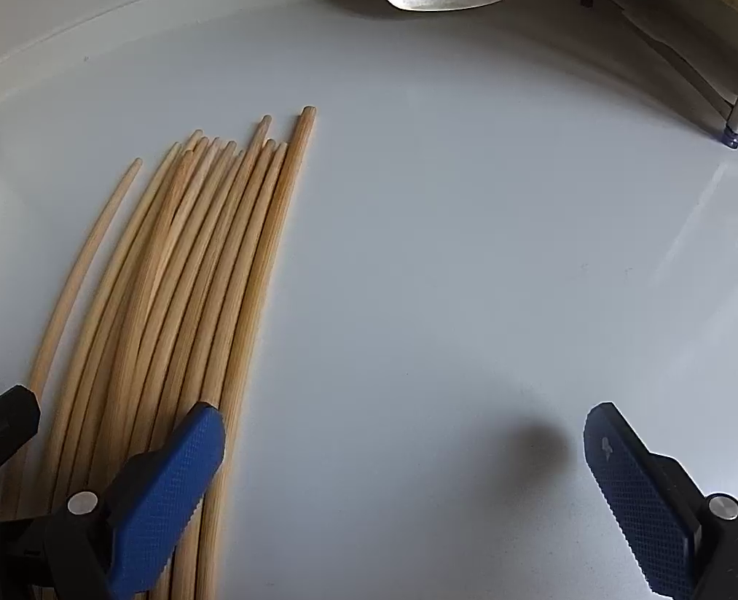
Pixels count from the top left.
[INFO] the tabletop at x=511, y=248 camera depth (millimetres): 152
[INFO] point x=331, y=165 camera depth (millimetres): 184
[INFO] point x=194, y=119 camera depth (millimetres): 221
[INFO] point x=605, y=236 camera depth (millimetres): 152
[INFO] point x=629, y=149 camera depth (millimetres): 180
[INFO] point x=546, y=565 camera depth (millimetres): 95
